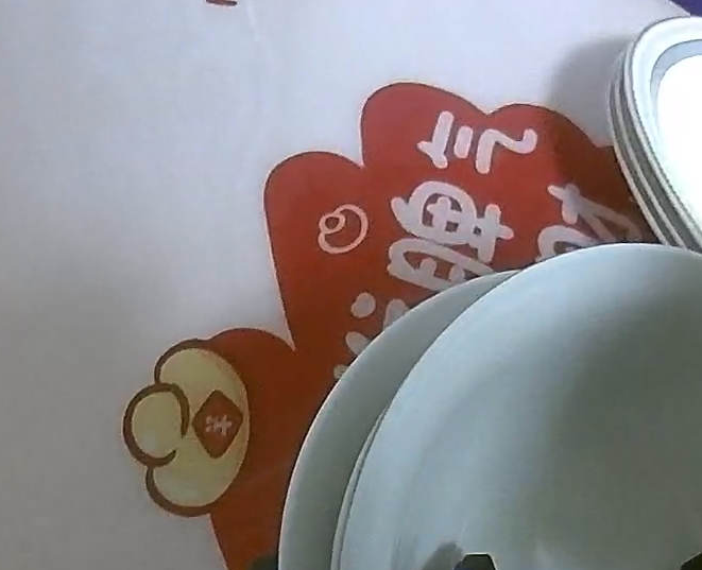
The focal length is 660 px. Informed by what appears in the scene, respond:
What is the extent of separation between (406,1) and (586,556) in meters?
0.273

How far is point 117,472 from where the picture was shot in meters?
0.189

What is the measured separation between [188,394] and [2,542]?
7.6cm

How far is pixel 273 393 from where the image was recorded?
0.206 meters

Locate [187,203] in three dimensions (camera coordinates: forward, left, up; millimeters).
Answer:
(240, 59, 31)

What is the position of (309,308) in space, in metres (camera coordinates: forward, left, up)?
(0.223, 0.014, -0.008)

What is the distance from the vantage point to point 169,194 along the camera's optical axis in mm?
241

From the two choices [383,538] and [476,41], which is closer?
[383,538]

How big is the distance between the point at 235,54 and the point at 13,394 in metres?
0.170

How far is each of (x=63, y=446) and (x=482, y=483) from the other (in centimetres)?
13.3

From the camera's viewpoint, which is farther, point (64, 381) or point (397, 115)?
point (397, 115)

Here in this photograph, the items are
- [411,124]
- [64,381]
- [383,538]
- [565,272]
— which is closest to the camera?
[383,538]

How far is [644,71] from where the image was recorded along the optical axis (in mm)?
257

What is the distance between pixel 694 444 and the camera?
0.138m

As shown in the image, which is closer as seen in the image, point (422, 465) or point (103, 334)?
point (422, 465)

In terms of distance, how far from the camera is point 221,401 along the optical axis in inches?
7.99

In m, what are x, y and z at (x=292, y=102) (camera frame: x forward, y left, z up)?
(0.271, 0.024, 0.077)

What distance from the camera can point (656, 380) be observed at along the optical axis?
0.447ft

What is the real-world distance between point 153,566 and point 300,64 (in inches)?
8.27

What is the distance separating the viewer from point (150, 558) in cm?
17.7

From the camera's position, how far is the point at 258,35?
289mm

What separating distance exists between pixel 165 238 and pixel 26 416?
0.079 meters

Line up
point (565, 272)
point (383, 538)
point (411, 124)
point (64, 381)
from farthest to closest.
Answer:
1. point (411, 124)
2. point (64, 381)
3. point (565, 272)
4. point (383, 538)
